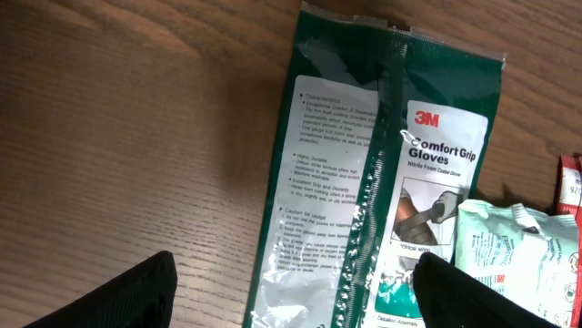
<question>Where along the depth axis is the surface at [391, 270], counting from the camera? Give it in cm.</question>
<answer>18.3 cm.</answer>
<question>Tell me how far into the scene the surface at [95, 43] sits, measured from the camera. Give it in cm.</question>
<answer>17.3 cm.</answer>
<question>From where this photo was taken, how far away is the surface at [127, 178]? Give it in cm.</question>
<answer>17.8 cm.</answer>
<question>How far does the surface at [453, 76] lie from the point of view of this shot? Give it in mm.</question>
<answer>187 mm.</answer>
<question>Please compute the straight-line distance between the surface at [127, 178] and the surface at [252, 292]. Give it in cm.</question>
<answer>10.4 cm.</answer>
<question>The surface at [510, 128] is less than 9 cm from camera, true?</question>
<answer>Nope.</answer>
